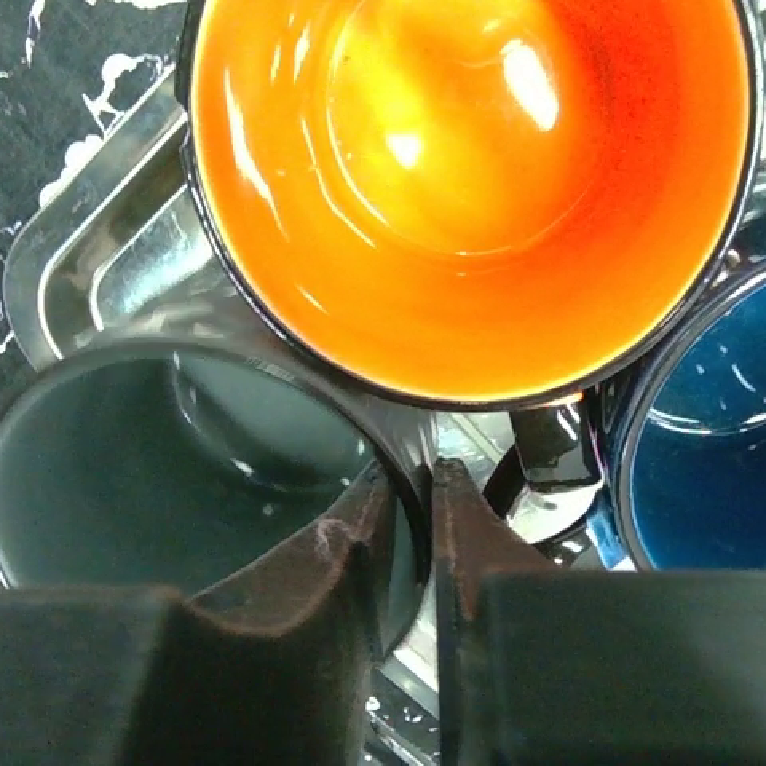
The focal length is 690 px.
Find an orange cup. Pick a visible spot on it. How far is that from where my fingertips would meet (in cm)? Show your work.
Where the fingertips would meet: pixel (411, 472), depth ~ 14.9 cm
Orange cup: pixel (468, 160), depth ~ 16.3 cm
Forward = object depth - fingertip depth = 16.3 - 14.9 = 1.4 cm
Right of the fingertips ~ 1.3 cm
Down from the fingertips ~ -7.2 cm
Straight-line distance = sqrt(forward**2 + right**2 + down**2) = sqrt(1.4**2 + 1.3**2 + (-7.2)**2) = 7.4 cm
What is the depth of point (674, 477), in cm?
18.8
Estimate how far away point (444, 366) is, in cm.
12.3
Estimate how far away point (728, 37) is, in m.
0.097
